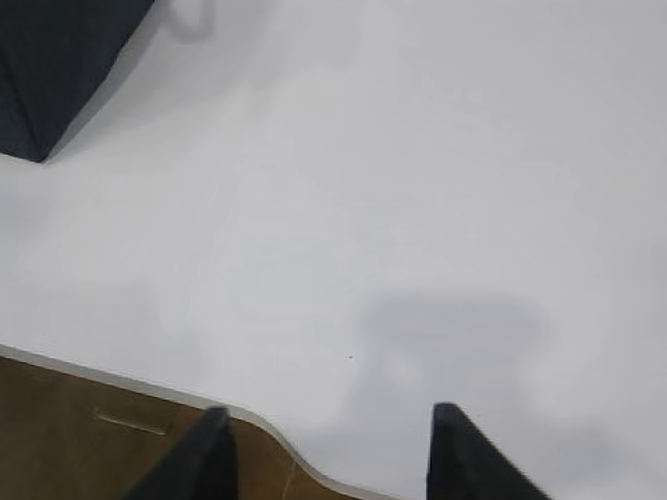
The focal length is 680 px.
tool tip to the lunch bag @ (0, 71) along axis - 12 inches
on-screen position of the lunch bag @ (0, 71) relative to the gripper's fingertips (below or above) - above
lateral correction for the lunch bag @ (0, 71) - left
